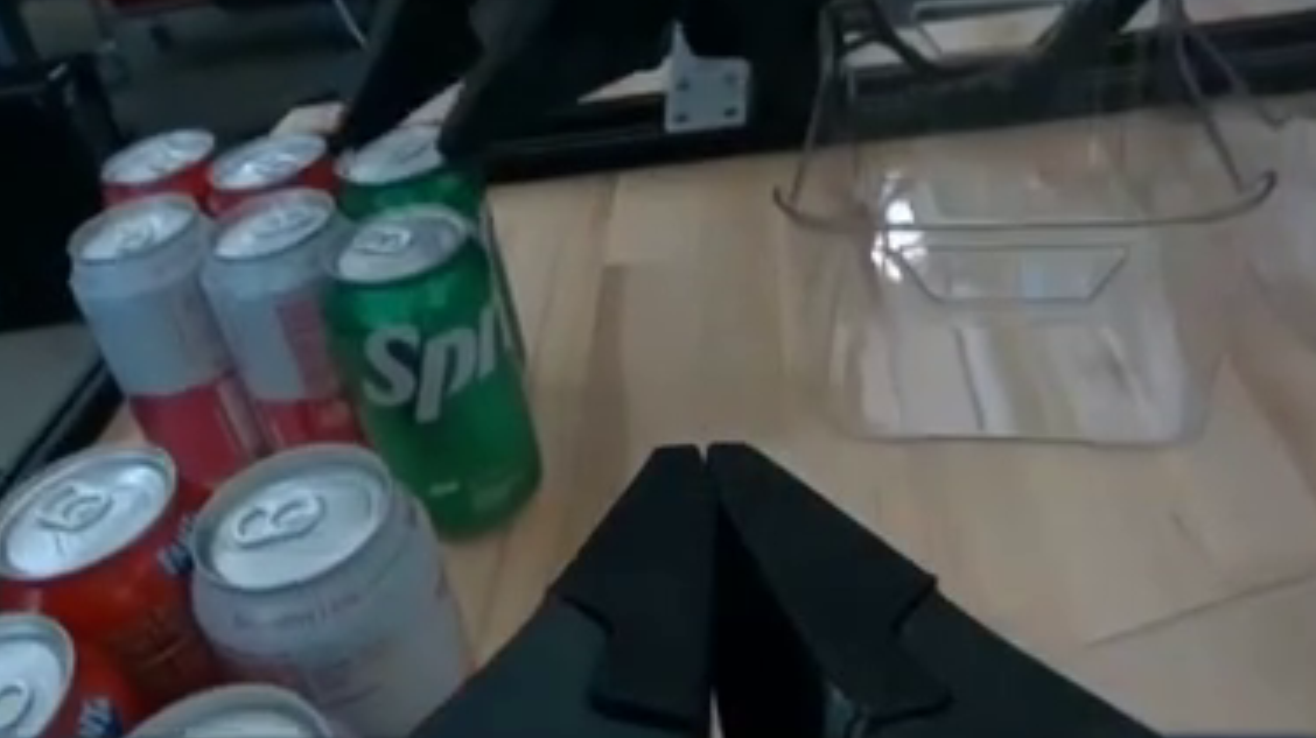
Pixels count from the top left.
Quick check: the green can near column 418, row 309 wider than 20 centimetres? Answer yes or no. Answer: no
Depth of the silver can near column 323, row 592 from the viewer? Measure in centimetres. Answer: It's roughly 27.9 centimetres from the lens.
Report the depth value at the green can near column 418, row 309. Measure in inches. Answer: I'd estimate 15.9 inches.
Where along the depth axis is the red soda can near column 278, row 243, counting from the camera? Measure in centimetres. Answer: That's 44.0 centimetres.
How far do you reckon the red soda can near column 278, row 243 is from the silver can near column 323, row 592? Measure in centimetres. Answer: Close to 19.5 centimetres.
